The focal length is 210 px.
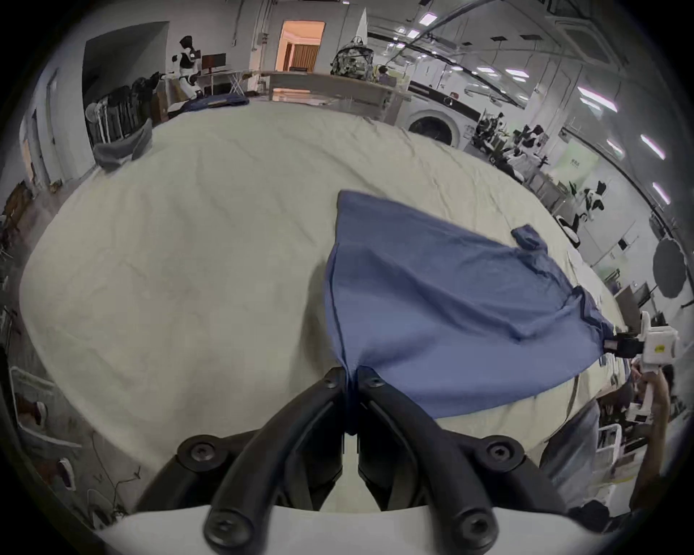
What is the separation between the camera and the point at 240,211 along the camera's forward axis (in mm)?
236

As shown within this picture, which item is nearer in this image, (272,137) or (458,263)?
(458,263)

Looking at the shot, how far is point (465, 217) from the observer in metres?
0.370

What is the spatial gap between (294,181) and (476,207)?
415mm

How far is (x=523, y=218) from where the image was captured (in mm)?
500

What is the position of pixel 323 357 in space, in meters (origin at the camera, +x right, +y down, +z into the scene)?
(-0.021, 0.071, 0.174)

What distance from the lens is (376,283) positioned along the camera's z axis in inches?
8.72

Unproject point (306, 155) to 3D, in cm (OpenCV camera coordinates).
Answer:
(-8.0, -24.3, 35.6)

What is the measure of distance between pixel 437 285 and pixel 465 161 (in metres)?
0.756

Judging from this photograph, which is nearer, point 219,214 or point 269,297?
point 269,297

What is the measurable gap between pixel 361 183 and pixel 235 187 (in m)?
0.209

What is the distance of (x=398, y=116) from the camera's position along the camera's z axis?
3.647ft

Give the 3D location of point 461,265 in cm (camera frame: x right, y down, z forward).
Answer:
(15.0, -1.7, 24.5)

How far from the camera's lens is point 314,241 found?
9.40 inches

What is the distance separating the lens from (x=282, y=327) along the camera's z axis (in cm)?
17.8

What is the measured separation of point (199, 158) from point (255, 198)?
201 millimetres

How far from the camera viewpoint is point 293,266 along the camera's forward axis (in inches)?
8.43

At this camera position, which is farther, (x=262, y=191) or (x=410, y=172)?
(x=410, y=172)

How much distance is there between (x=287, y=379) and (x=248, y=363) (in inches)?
1.44

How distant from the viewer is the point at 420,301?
0.222m

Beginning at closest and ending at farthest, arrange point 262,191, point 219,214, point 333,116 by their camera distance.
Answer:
point 219,214, point 262,191, point 333,116

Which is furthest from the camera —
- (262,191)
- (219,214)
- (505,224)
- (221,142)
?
(505,224)

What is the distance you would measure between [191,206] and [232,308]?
17.3 centimetres
